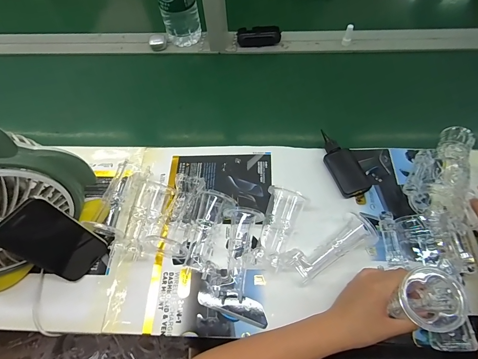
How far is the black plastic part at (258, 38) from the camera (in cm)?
74.1
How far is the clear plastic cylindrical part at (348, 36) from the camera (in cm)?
71.2
